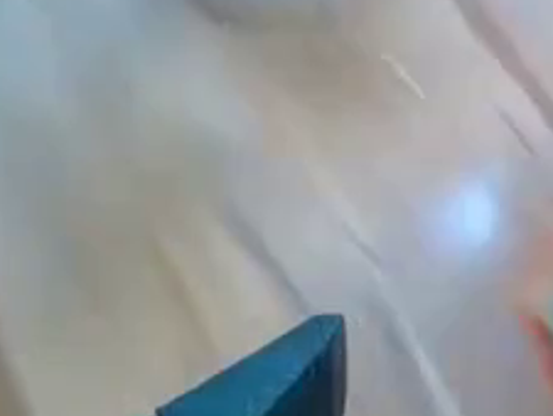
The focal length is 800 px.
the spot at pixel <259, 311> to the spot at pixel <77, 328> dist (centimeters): 7
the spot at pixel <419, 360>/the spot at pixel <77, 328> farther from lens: spot at pixel <77, 328>
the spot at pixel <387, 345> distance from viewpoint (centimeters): 27
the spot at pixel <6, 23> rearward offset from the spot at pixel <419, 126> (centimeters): 9
